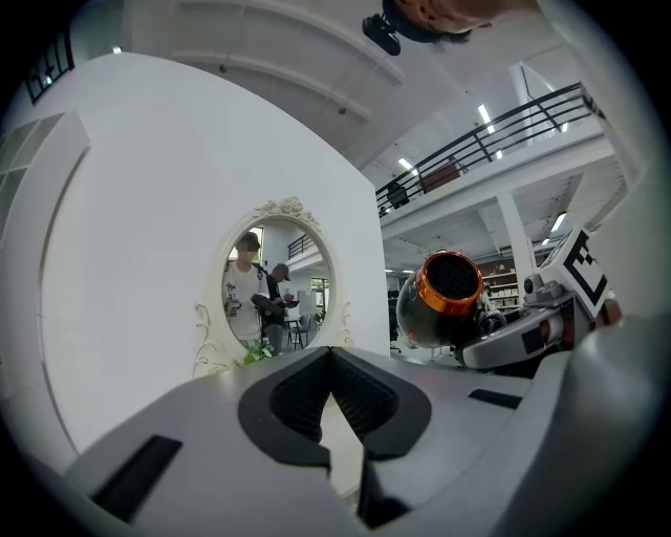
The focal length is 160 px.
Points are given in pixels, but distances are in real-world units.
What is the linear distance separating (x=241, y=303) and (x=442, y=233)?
431.0 centimetres

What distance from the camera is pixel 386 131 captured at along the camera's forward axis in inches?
131.05

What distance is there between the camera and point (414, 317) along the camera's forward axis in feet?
0.471

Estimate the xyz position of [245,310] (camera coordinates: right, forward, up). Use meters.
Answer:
(-0.305, 0.509, -0.151)

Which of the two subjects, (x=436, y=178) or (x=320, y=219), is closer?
(x=320, y=219)

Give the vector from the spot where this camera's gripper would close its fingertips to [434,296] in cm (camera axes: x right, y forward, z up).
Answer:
(7.9, 0.9, 3.0)

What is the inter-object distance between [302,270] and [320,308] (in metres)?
0.193

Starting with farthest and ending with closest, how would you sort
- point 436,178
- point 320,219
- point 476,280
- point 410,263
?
point 410,263, point 436,178, point 320,219, point 476,280

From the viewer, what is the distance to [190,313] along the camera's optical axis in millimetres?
383

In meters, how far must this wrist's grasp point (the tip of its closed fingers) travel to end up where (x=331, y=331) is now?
0.590

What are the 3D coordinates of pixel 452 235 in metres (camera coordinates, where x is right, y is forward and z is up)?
(3.150, 3.510, 0.866)

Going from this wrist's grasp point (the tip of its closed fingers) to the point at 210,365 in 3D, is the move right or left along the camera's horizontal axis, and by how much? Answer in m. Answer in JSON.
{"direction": "left", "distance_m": 0.395}

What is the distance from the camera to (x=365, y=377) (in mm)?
66

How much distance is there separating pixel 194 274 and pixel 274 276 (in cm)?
28.5

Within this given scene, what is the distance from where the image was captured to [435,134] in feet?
10.445

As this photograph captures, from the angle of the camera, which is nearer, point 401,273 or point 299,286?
point 299,286

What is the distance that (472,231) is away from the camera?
3214 millimetres

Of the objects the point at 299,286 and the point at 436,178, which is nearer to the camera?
the point at 299,286

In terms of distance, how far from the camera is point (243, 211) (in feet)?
1.740

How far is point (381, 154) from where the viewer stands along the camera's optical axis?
417.7 cm

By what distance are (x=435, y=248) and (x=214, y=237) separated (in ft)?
17.358

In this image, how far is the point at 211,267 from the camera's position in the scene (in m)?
0.441

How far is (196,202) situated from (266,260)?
345mm

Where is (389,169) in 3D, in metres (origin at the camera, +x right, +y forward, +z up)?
(1.945, 4.668, 3.366)

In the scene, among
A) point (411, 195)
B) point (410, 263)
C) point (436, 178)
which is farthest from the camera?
point (410, 263)

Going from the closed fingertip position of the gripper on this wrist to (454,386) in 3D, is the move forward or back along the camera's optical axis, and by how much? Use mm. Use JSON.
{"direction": "back", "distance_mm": 66}

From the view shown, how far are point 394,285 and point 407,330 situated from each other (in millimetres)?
6345
